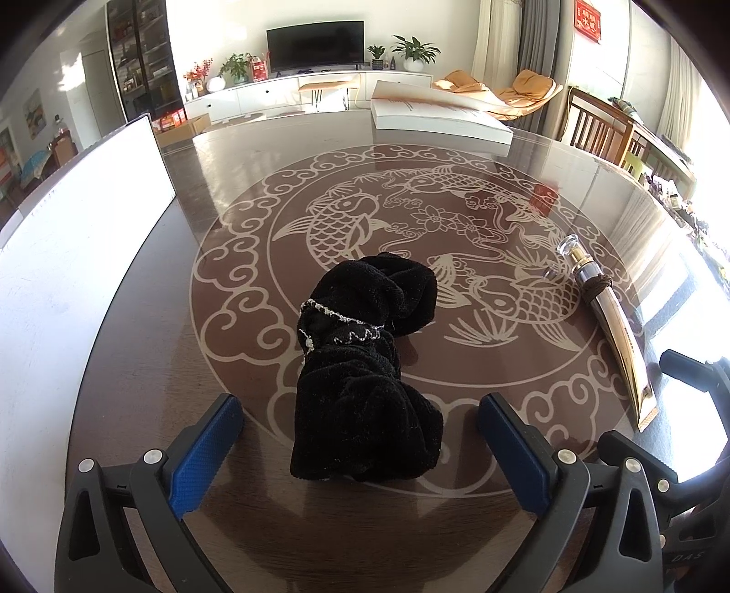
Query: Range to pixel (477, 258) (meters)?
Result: The camera is 0.165 m from pixel (477, 258).
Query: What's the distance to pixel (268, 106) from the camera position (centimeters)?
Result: Roughly 197.8 cm from the viewpoint.
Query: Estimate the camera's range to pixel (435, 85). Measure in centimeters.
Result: 141.6 cm from the camera.
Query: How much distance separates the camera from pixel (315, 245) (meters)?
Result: I'd estimate 0.172 m.
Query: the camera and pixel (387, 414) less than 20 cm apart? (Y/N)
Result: Y.
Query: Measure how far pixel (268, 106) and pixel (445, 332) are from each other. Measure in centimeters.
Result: It's about 283.6 cm.
